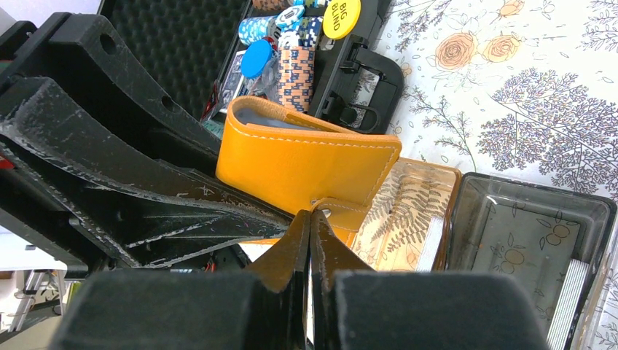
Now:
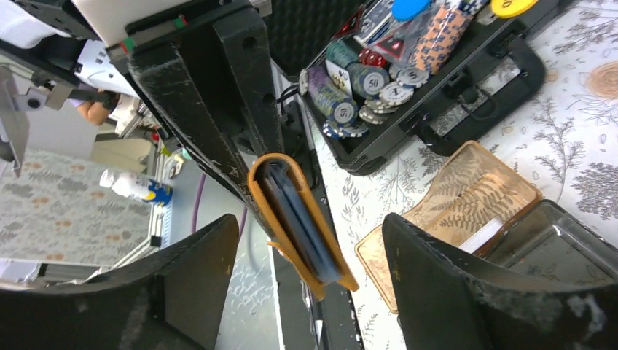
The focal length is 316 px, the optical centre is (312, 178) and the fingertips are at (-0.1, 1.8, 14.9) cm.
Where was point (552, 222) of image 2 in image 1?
[484, 194]
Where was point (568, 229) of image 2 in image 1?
[500, 193]
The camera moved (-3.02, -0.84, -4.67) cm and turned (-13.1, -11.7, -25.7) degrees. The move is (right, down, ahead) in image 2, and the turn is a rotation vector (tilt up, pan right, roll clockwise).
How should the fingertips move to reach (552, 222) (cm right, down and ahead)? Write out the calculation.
Match in image 1: (484, 194)
Lens distortion: small, but there's too little parallax to triangulate reliably
Estimated depth ≈ 27.1 cm
Right of the camera ≈ 20.9 cm
Down from the camera ≈ 3.8 cm
From the fingertips = (right, down, depth) − fingertips = (20.9, 3.8, 27.1) − (-0.1, 1.8, 14.9) = (21.0, 2.0, 12.2) cm
Would the fingertips close on that exact spot? no
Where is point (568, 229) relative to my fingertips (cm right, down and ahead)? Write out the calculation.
Match in image 1: (500, 193)
Lens distortion: small, but there's too little parallax to triangulate reliably
Estimated depth ≈ 26.1 cm
Right of the camera ≈ 21.5 cm
Down from the camera ≈ 4.2 cm
From the fingertips = (right, down, depth) − fingertips = (21.5, 4.2, 26.1) − (-0.1, 1.8, 14.9) = (21.6, 2.4, 11.2) cm
Would the fingertips close on that exact spot? no
